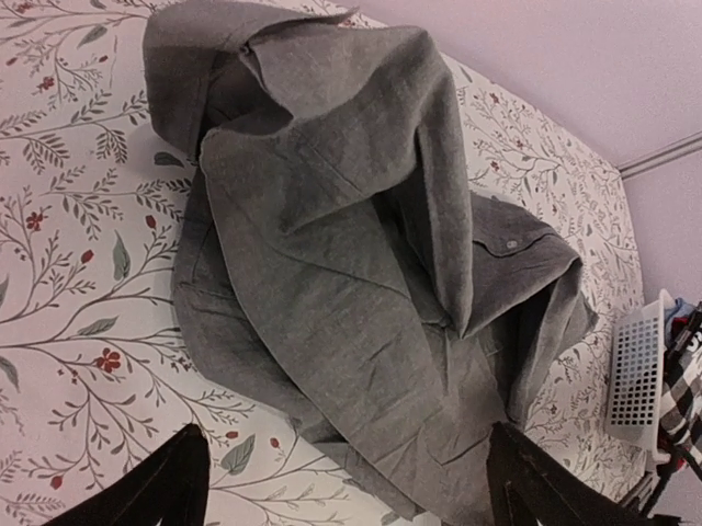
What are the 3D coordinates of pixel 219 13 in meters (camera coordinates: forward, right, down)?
(0.129, -0.054, -0.104)

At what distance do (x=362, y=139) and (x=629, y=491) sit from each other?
81.7 cm

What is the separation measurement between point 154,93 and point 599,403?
65.5 centimetres

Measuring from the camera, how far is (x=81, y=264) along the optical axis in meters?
0.20

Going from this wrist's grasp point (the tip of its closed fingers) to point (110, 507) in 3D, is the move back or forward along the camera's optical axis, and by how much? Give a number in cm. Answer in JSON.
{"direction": "back", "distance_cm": 4.3}

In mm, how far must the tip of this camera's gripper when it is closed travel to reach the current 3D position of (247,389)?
137

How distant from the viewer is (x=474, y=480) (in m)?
0.29

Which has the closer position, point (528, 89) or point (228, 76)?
point (228, 76)

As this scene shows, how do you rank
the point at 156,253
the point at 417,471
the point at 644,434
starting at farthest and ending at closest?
the point at 644,434 > the point at 417,471 > the point at 156,253

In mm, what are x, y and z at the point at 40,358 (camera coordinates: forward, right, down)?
(174, -193, 63)

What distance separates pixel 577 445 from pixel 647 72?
591 millimetres

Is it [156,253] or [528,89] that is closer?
[156,253]

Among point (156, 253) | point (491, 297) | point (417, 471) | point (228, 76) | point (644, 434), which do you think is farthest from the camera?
point (644, 434)

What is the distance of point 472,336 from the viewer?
31.7cm

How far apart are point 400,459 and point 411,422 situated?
31 mm

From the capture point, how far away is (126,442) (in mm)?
189

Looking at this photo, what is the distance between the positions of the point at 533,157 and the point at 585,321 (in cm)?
24.4

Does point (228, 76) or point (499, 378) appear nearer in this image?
point (228, 76)

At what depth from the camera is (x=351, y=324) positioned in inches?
9.99

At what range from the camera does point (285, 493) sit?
230 mm

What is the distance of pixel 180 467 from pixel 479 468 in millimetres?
309

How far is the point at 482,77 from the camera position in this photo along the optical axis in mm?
471

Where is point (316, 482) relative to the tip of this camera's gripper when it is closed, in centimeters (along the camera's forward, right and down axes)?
(14.8, -2.3, 11.4)

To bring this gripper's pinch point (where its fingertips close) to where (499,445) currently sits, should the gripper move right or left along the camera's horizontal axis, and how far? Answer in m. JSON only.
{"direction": "right", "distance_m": 0.040}

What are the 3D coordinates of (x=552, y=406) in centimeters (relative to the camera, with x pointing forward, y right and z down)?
(39.4, 25.5, 18.4)

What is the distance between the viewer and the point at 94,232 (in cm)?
20.8

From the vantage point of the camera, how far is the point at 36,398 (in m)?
0.17
